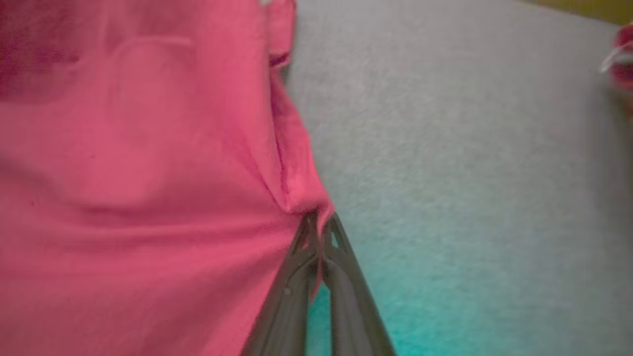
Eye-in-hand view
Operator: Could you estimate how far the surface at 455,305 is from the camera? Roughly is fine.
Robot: 98 mm
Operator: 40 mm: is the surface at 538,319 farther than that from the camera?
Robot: yep
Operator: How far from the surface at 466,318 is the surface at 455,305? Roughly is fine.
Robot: 6 mm
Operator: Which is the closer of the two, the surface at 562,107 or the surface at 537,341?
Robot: the surface at 537,341
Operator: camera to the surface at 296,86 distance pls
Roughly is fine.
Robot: 143 mm
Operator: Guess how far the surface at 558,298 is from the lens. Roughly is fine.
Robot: 100 mm
